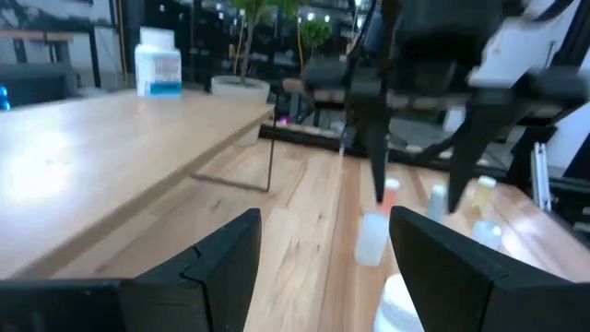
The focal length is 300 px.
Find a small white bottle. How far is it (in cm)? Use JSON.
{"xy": [159, 64], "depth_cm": 37.2}
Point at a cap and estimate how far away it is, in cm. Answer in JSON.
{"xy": [157, 37], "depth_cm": 36.3}
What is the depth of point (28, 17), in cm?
274.2
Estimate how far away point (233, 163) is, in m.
0.599
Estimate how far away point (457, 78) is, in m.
0.199
